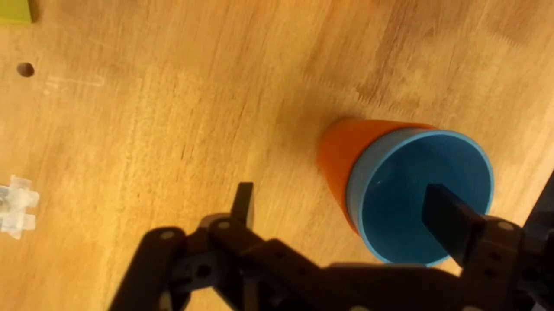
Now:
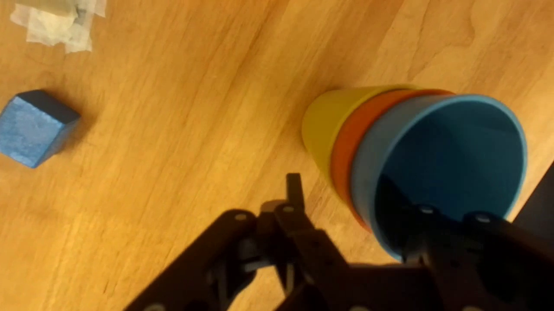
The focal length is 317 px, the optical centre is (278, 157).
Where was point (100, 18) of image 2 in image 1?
out of view
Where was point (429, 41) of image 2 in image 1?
out of view
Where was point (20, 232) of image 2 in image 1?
[94, 88]
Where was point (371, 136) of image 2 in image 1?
moved
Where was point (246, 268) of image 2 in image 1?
on the gripper
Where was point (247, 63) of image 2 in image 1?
out of view
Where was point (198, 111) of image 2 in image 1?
out of view
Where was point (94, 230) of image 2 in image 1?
[165, 84]
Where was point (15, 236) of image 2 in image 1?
[90, 93]
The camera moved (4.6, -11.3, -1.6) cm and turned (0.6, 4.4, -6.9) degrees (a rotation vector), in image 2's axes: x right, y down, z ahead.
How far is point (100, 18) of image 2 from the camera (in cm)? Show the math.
Match in image 1: out of view, so can't triangulate
Depth by eye ≈ 19.5 cm
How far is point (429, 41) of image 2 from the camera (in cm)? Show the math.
Match in image 1: out of view, so can't triangulate
Depth by eye ≈ 24.7 cm
